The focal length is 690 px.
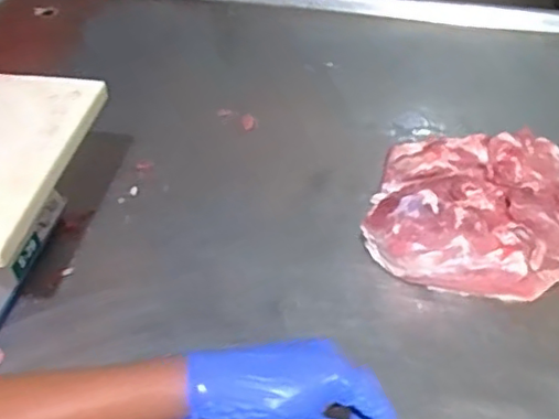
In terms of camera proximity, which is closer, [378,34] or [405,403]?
[405,403]

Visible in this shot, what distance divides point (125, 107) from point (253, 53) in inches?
10.69

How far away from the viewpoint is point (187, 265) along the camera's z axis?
3.118 ft

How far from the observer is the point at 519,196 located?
2.866 ft

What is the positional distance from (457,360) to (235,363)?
40.7 cm

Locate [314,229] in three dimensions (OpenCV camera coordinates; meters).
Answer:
(0.049, 0.027, 0.951)

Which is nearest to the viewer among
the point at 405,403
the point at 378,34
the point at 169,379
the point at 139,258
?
the point at 169,379

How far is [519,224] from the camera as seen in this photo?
86.9 cm

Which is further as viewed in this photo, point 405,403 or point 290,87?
point 290,87

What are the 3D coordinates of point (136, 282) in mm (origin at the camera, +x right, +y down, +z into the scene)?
(-192, 97, 935)

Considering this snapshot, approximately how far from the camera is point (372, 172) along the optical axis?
3.290ft

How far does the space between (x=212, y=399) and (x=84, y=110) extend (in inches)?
20.82

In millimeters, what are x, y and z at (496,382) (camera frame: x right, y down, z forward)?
(250, 197, 801)

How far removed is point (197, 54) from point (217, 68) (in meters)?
0.049

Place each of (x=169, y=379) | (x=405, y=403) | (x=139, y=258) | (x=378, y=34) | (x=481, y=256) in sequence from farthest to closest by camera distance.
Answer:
(x=378, y=34) > (x=139, y=258) > (x=481, y=256) > (x=405, y=403) > (x=169, y=379)

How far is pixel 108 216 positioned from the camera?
1008 mm

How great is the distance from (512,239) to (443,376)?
0.198 meters

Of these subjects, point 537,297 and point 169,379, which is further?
point 537,297

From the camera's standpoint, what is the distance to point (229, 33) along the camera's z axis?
1.346 m

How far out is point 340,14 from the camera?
52.41 inches

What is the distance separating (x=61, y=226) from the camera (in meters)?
0.969

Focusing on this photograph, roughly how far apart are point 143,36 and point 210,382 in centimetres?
102.4

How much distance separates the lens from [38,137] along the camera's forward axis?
2.756 feet
